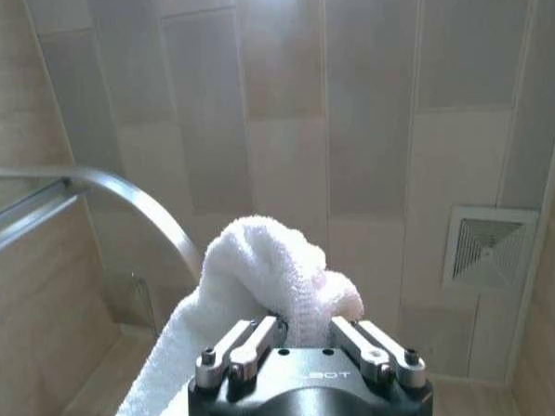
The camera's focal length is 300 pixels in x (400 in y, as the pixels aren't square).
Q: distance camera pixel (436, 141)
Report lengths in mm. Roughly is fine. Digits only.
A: 1003
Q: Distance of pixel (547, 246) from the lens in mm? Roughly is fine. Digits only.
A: 977
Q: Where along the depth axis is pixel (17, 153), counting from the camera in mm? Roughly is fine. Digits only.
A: 1258
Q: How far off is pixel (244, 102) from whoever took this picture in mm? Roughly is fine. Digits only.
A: 1155
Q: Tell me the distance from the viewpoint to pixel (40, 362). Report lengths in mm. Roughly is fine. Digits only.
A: 1313
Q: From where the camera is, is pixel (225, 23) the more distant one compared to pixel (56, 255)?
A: no
